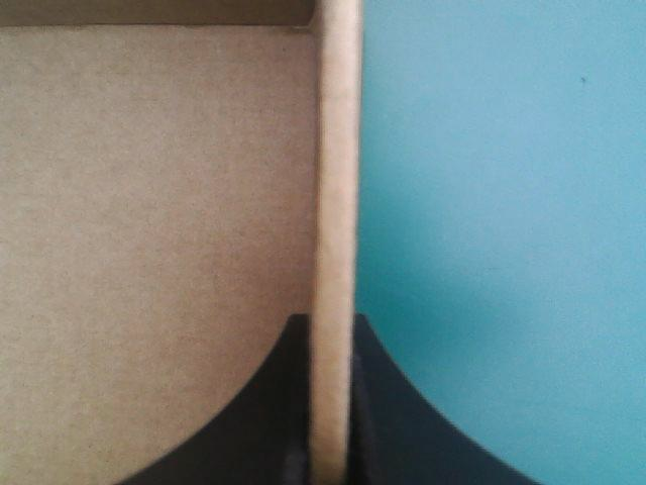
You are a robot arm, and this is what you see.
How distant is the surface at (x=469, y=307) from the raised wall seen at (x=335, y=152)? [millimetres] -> ~107 mm.
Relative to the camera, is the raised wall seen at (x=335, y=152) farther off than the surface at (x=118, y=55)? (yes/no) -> No.
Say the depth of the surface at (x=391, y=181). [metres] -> ~0.161 m.
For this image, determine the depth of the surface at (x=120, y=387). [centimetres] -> ~16.5 cm.
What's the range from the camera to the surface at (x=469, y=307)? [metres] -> ~0.160 m.
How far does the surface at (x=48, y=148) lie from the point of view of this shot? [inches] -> ~6.4 in.
